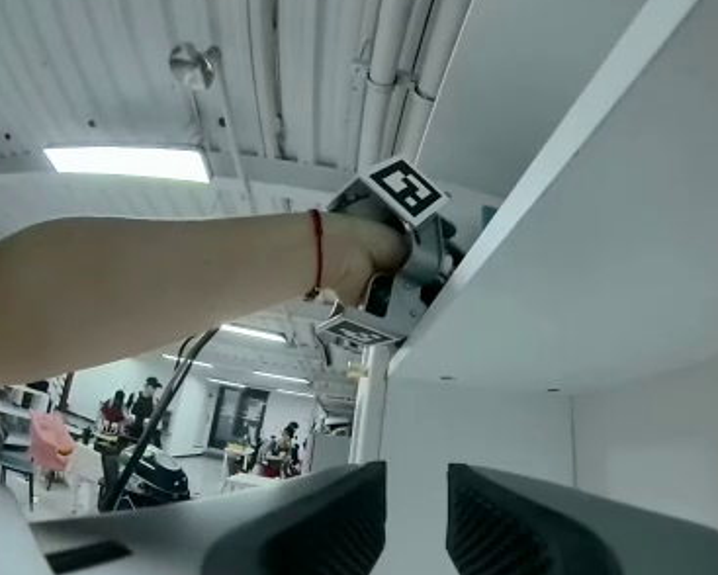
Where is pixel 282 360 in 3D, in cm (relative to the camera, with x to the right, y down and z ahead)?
(-105.8, 97.8, 398.8)

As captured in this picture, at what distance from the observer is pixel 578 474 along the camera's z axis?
243 millimetres

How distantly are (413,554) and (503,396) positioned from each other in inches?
7.61

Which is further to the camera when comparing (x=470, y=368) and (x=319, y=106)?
(x=319, y=106)

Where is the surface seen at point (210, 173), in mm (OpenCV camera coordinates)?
(-750, -575, 1435)

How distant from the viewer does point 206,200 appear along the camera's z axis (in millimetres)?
2222

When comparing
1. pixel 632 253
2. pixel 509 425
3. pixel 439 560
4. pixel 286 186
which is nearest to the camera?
pixel 632 253

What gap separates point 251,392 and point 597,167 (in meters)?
4.576

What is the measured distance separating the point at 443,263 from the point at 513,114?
24.3cm

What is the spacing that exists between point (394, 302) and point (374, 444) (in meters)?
0.146

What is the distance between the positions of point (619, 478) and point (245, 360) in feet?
14.148

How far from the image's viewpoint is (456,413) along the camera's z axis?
278mm

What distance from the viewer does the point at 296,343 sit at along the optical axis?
3579mm

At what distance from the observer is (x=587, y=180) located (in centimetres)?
6.0

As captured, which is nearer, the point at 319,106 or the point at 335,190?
the point at 319,106

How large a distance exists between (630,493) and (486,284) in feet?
0.946

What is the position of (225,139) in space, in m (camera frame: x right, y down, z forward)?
(-0.790, -0.861, 1.655)

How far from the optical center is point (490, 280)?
4.33 inches

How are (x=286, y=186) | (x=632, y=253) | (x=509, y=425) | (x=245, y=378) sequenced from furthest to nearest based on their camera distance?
1. (x=245, y=378)
2. (x=286, y=186)
3. (x=509, y=425)
4. (x=632, y=253)

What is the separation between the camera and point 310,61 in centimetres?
124.3

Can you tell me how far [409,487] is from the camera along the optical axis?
243 millimetres

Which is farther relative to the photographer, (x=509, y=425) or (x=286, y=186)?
(x=286, y=186)

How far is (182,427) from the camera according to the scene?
3.731 meters
